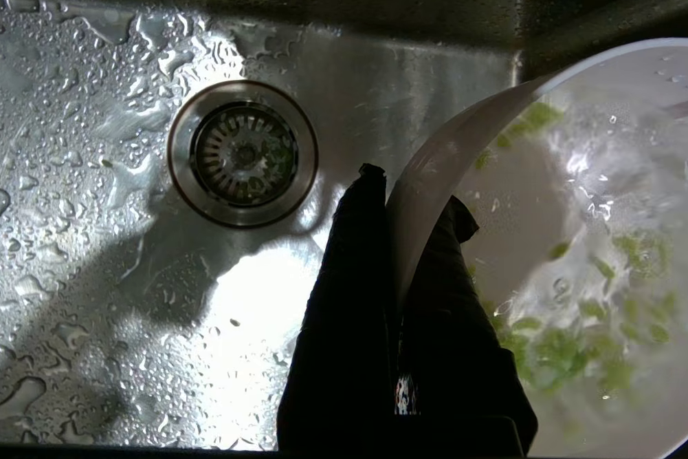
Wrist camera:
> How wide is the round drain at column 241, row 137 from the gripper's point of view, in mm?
Approximately 114 millimetres.
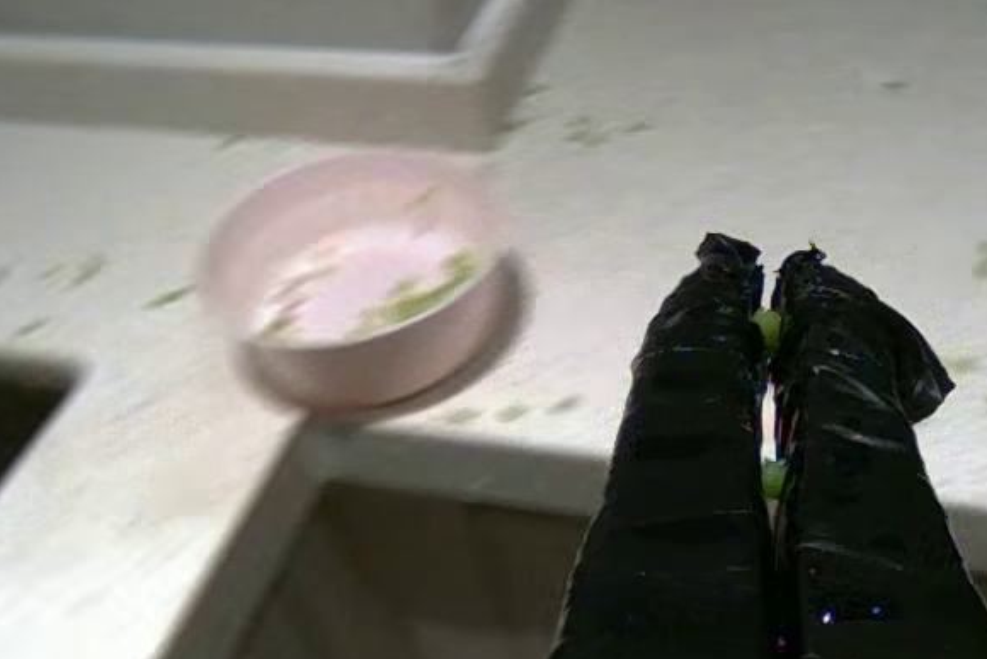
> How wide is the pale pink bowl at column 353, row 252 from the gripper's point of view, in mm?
Approximately 115 millimetres.
